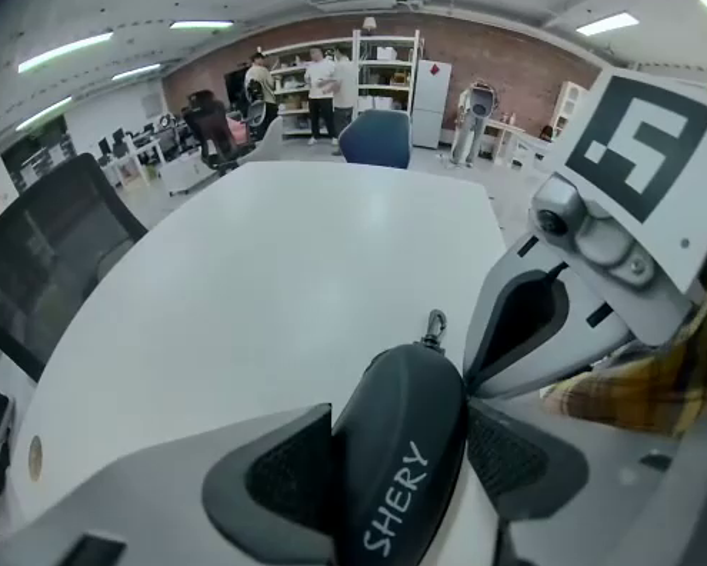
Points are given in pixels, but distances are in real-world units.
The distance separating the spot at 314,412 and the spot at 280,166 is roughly 21 in.
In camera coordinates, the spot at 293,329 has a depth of 8 in.
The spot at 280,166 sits 19 in from the camera.
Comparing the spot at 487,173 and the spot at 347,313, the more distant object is the spot at 487,173.
